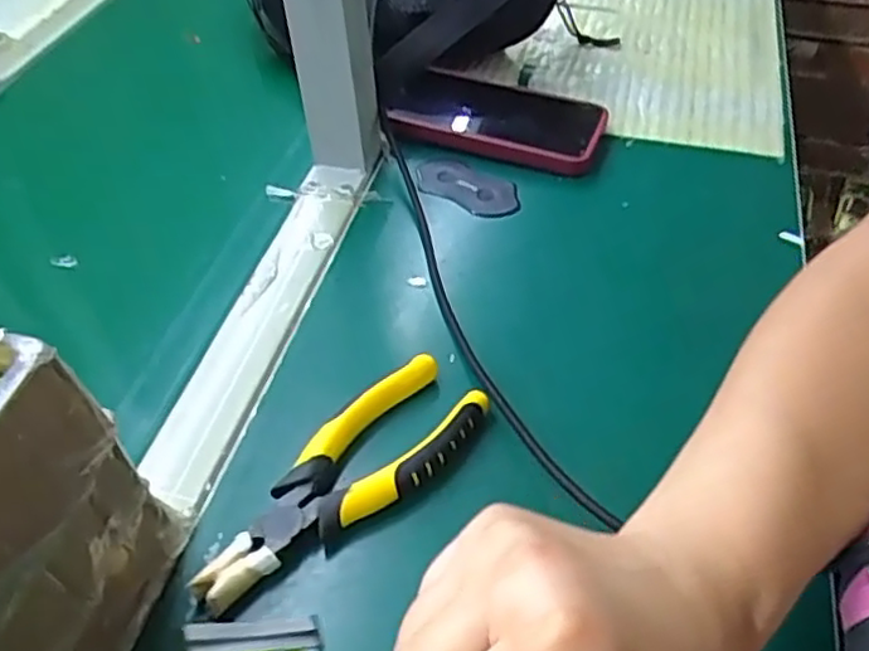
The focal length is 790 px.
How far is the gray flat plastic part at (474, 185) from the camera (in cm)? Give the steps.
Opposite edges: (416, 170), (520, 207)
True size parallel to the image plane ≈ 7.9 cm
Size in pixels = sqrt((520 - 416)^2 + (207 - 170)^2) = 110 px
Distance = focal length * true size / size in pixels = 790 * 7.9 / 110 = 56.7 cm
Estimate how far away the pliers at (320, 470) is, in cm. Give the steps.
Opposite edges: (195, 618), (476, 389)
True size parallel to the image plane ≈ 17.8 cm
Size in pixels = sqrt((476 - 195)^2 + (618 - 389)^2) = 362 px
Distance = focal length * true size / size in pixels = 790 * 17.8 / 362 = 38.8 cm
